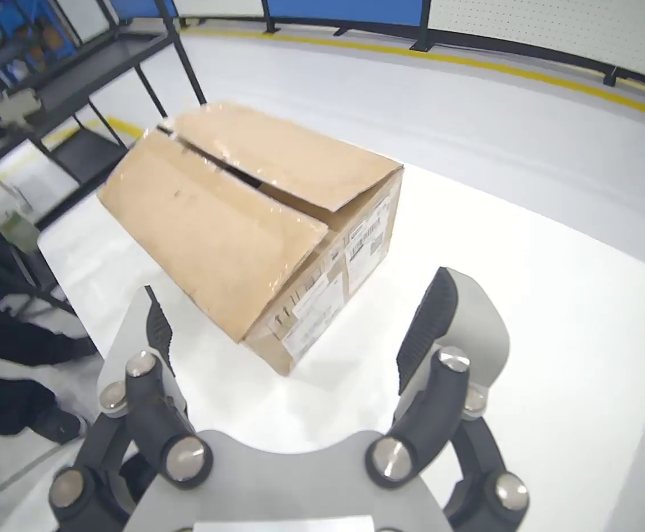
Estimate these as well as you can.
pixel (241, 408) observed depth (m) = 0.34
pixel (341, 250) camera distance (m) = 0.28
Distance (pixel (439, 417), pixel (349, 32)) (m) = 3.17
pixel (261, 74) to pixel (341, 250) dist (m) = 2.52
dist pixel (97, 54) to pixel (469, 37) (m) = 2.30
